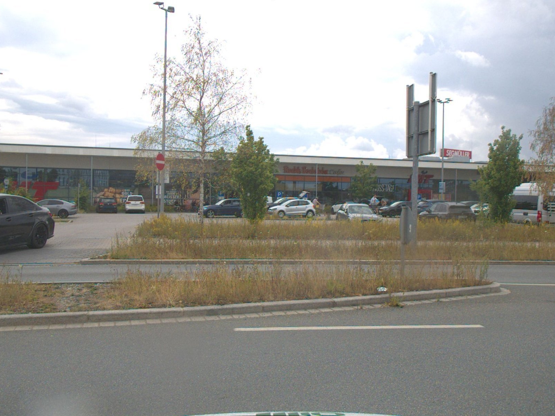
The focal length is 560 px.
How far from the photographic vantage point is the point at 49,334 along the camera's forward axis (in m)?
5.99

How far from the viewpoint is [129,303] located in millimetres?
7183

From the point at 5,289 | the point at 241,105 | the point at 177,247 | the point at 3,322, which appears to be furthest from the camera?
the point at 241,105

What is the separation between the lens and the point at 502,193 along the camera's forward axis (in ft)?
95.8

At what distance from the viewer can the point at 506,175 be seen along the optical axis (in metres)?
28.6

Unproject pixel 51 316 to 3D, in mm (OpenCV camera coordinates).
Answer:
(-2559, 1170, 6326)

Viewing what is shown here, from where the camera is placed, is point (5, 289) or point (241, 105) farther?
point (241, 105)

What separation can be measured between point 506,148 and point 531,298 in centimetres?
2231

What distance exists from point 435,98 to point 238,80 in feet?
29.2

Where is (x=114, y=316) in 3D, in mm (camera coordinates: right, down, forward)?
(-1905, 1205, 6519)

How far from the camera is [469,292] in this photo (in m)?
8.90

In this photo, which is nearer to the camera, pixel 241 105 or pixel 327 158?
pixel 241 105

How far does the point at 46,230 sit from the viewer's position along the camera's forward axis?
1544cm

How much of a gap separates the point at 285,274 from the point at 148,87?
1520cm

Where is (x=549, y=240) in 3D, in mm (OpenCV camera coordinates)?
(8432, 962, 17434)

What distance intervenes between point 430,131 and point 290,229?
21.7 feet

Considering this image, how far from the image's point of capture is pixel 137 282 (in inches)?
316

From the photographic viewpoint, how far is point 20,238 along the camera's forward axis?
46.3 feet

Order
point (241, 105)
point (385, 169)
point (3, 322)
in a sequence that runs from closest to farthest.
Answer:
point (3, 322) < point (241, 105) < point (385, 169)

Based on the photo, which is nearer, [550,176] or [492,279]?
[492,279]

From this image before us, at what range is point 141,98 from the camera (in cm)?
2107

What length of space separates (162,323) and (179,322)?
199 millimetres

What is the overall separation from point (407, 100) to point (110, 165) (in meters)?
52.7
